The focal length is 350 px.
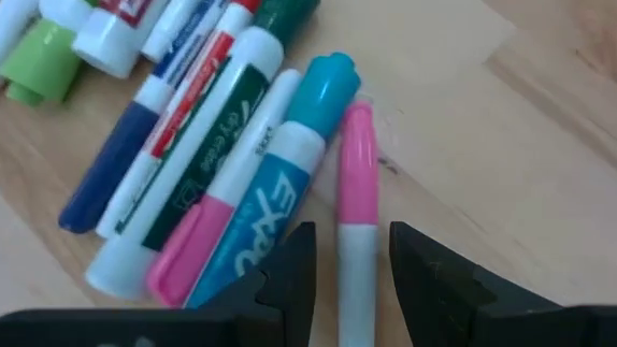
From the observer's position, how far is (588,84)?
121mm

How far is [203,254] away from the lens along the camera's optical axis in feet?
0.346

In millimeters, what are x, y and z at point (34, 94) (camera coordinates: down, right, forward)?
(-27, -94, 121)

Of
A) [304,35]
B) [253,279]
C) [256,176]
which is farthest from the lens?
[304,35]

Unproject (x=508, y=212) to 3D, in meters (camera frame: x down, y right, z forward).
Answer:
(0.013, 0.068, 0.115)

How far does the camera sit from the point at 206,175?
11.1 centimetres

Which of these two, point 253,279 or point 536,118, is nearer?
point 253,279

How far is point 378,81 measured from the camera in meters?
0.126

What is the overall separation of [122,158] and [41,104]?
0.044m

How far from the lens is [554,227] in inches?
4.46

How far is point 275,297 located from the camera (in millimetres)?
62

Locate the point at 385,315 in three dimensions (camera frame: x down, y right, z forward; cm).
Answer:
(4.6, 2.5, 11.2)

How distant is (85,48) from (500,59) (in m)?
0.145

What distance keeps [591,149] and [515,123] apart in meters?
0.027

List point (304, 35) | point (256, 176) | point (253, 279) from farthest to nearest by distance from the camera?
point (304, 35), point (256, 176), point (253, 279)

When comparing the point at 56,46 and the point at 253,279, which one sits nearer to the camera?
the point at 253,279

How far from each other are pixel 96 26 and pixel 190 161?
5.9 centimetres

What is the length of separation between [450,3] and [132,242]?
0.138 meters

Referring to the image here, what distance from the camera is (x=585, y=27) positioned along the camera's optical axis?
12.5cm

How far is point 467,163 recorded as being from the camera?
0.119 m

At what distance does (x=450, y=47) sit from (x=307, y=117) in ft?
0.204

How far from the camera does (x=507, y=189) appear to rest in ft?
0.382
